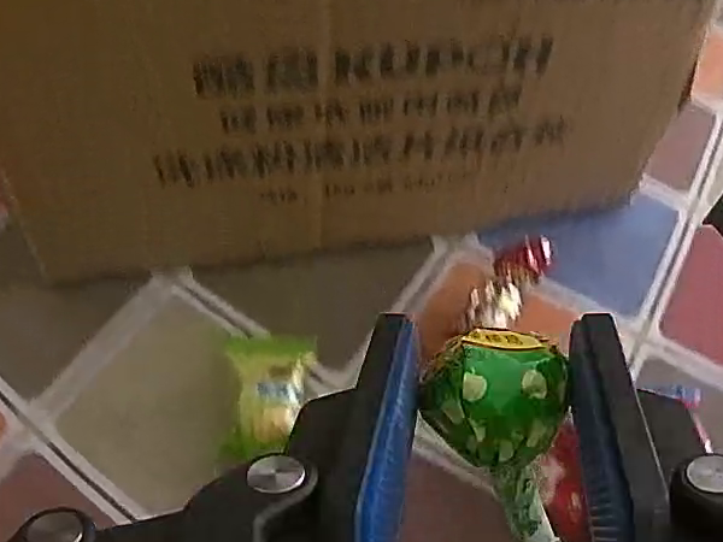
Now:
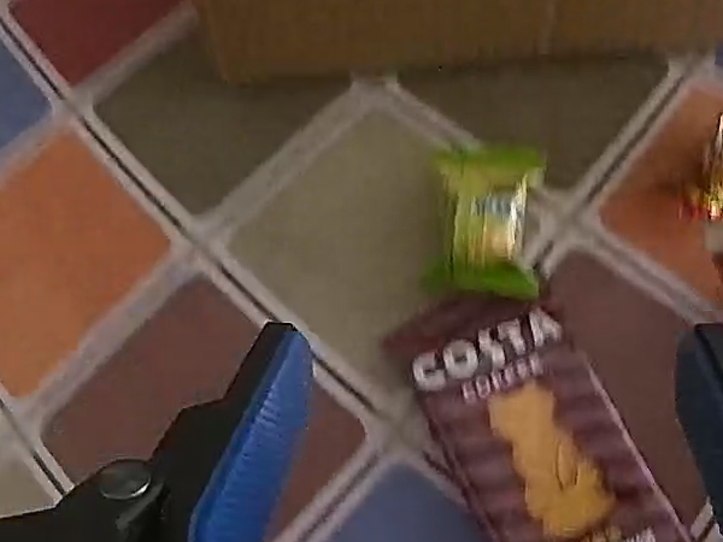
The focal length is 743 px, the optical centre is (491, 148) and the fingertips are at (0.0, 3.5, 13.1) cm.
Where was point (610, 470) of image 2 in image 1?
out of view
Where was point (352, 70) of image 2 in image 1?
[152, 266]
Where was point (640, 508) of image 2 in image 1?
out of view
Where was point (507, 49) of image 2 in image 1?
[286, 244]
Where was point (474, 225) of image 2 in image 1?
[256, 405]
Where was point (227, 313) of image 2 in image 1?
[57, 484]
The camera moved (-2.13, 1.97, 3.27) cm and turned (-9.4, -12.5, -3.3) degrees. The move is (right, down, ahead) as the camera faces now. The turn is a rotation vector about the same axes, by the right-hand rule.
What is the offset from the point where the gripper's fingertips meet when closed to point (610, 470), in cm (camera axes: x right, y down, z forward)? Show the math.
Match in image 1: out of view, so can't triangulate
Depth ≈ 15.9 cm
Right of the camera ≈ 2.8 cm
Down from the camera ≈ 7.5 cm
From the fingertips = (right, down, depth) − fingertips = (2.8, 7.5, 15.9) − (0.0, 3.5, 13.1) = (2.8, 4.0, 2.8) cm
Between the fingers? no
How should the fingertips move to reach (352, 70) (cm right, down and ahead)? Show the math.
Match in image 1: (152, 266)
Lens distortion: too large to triangulate
Depth ≈ 22.4 cm
Right of the camera = (x − centre x) × depth ÷ focal length = (352 − 491) × 22.4 ÷ 743 = -4.2 cm
Down from the camera = (y − centre y) × depth ÷ focal length = (70 − 148) × 22.4 ÷ 743 = -2.4 cm
From the fingertips = (right, down, depth) − fingertips = (-4.2, -2.4, 22.4) − (0.0, 3.5, 13.1) = (-4.2, -5.9, 9.3) cm
Between the fingers? no
